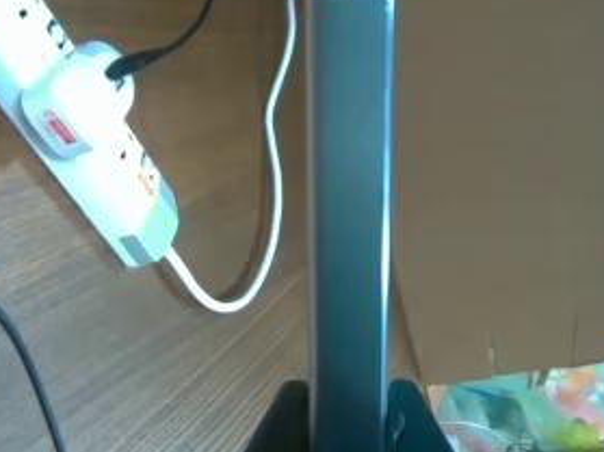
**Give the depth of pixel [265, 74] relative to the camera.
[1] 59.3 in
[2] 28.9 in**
2

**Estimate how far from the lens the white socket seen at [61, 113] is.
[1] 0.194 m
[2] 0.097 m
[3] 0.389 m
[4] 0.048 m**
3

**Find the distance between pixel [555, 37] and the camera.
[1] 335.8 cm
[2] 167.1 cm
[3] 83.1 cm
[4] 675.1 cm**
3

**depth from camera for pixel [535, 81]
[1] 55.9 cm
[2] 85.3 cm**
2

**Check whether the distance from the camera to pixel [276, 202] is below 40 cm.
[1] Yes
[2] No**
2

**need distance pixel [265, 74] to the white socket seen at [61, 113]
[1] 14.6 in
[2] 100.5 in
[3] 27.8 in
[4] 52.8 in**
1

